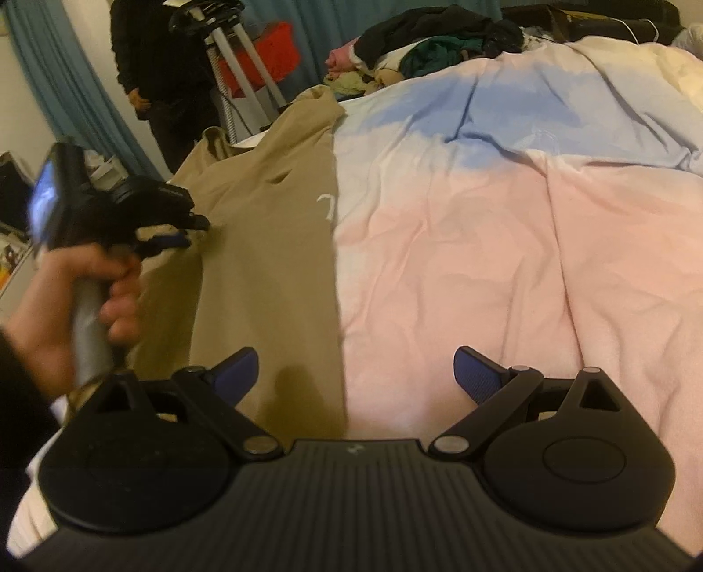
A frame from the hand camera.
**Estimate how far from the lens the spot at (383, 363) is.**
182 millimetres

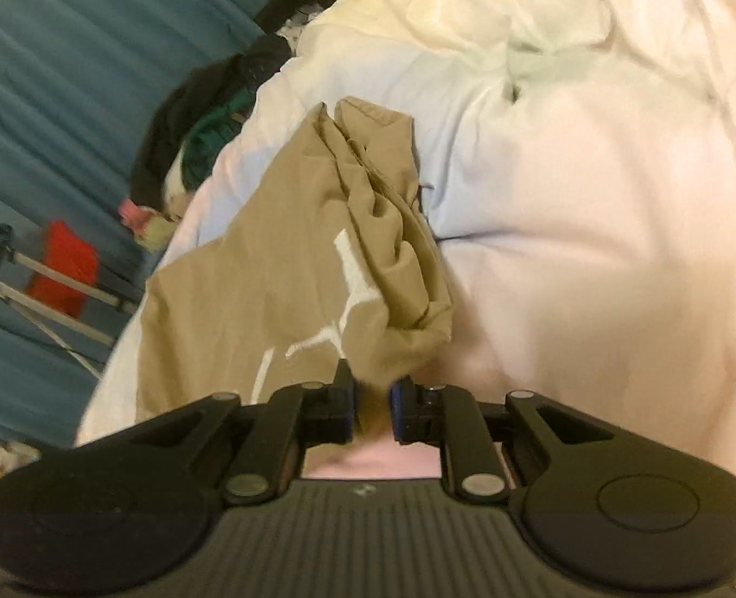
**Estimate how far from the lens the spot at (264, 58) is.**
913 millimetres

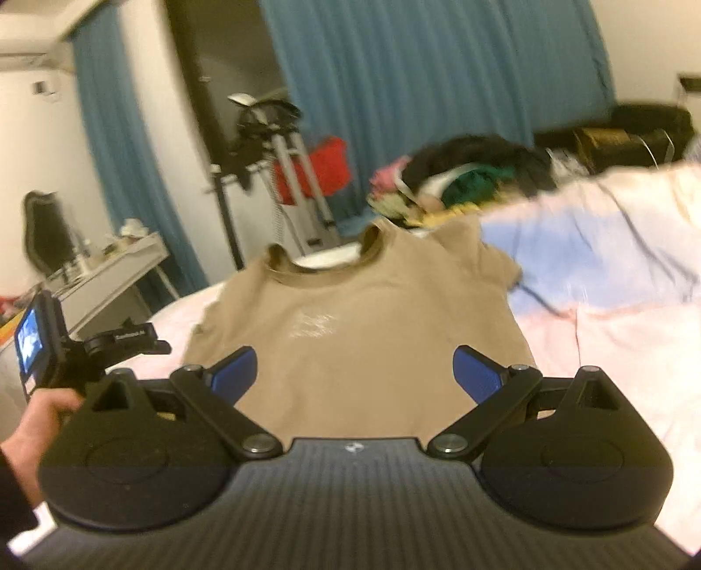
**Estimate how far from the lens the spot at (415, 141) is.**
1507 millimetres

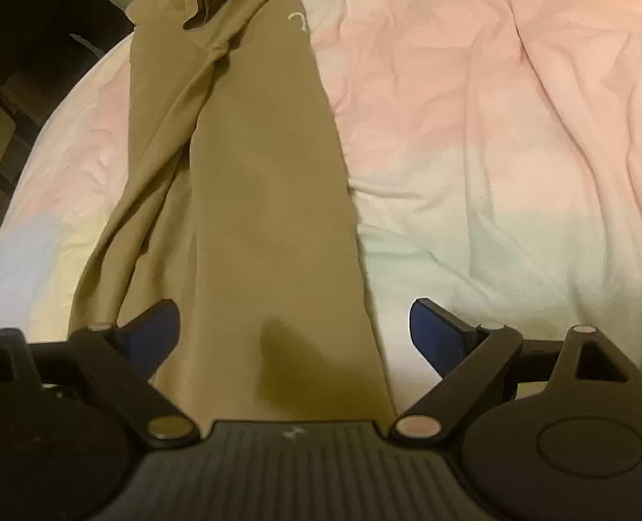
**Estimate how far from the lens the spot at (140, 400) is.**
66 millimetres

